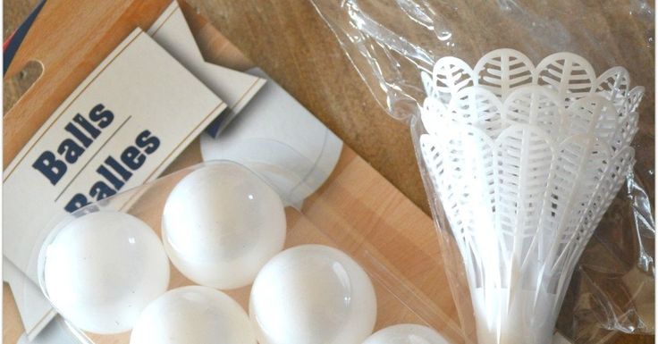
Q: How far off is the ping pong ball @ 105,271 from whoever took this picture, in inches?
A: 16.7 in
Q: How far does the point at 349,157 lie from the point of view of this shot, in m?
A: 0.476 m
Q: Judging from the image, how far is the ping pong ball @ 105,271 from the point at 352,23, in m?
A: 0.127 m
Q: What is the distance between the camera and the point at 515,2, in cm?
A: 46.1 cm
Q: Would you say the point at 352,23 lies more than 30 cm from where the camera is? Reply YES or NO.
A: YES
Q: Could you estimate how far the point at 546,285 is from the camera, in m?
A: 0.426 m
